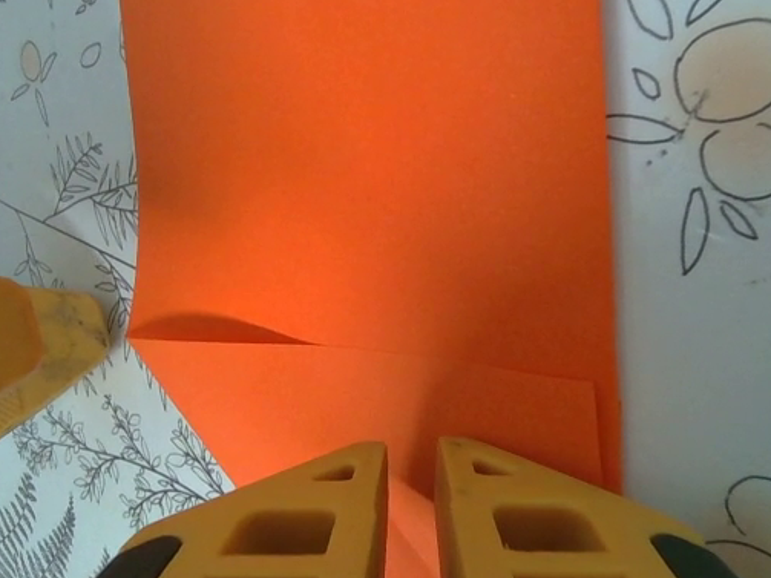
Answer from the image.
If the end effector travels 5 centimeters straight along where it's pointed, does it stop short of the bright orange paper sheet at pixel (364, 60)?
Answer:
No
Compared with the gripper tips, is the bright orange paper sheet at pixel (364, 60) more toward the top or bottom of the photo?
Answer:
Top
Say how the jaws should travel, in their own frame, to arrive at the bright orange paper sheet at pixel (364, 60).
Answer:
Left by 0.8 centimeters, then up by 5.7 centimeters, then forward by 2.7 centimeters
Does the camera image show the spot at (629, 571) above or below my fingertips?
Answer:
Below
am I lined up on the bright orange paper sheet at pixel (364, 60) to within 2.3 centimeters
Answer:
No
